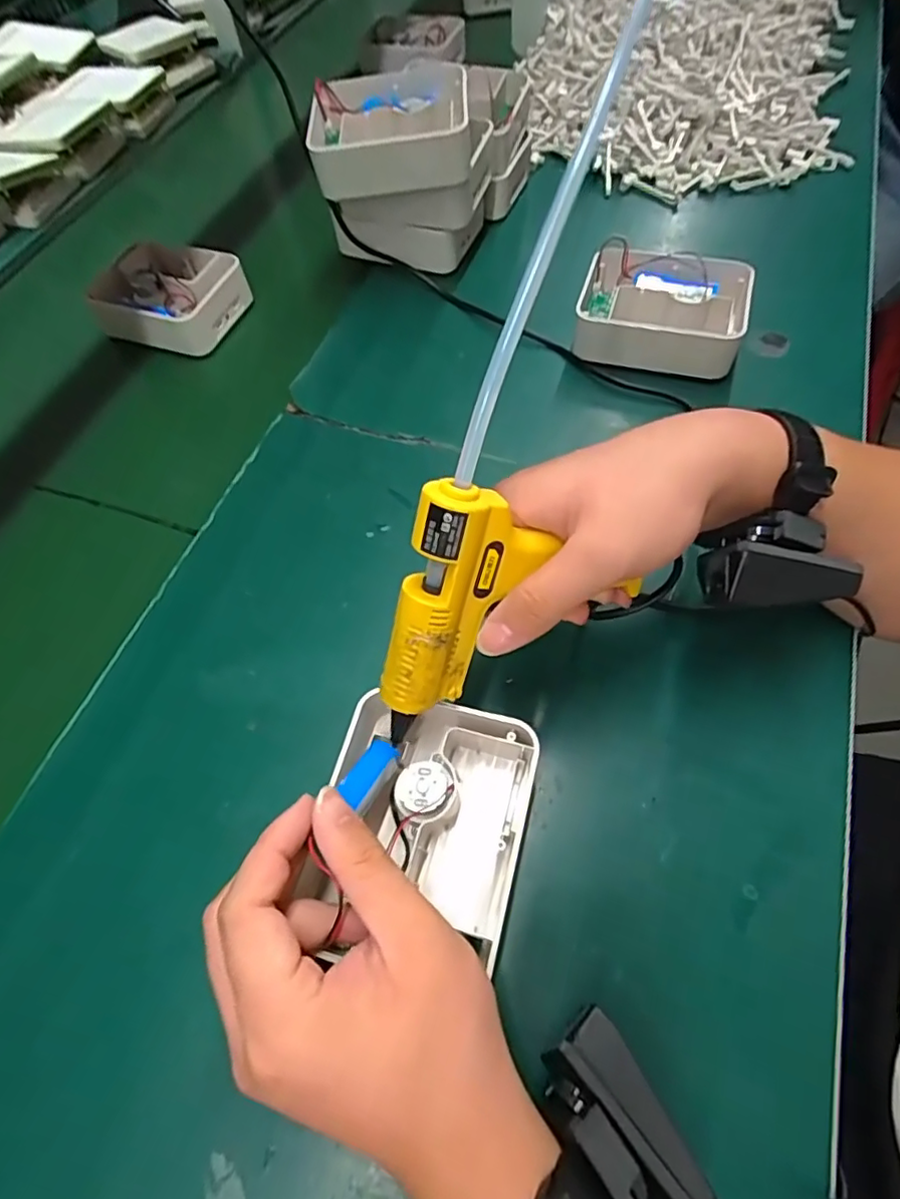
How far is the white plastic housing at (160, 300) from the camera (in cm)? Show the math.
Opposite edges: (87, 300), (252, 300)
Actual span: about 15.8 cm
Apparent span = 252 - 87 = 165 px
Focal length: about 590 px
Distance from the camera = focal length * actual span / apparent span = 590 * 15.8 / 165 = 56.5 cm
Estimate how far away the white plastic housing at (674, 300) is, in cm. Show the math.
Opposite edges: (578, 297), (747, 329)
Actual span: about 14.1 cm
Apparent span = sqrt((747 - 578)^2 + (329 - 297)^2) = 172 px
Distance from the camera = focal length * actual span / apparent span = 590 * 14.1 / 172 = 48.4 cm
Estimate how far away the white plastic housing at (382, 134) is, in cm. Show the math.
Opposite edges: (306, 130), (470, 130)
Actual span: about 13.5 cm
Apparent span = 470 - 306 = 164 px
Distance from the camera = focal length * actual span / apparent span = 590 * 13.5 / 164 = 48.6 cm
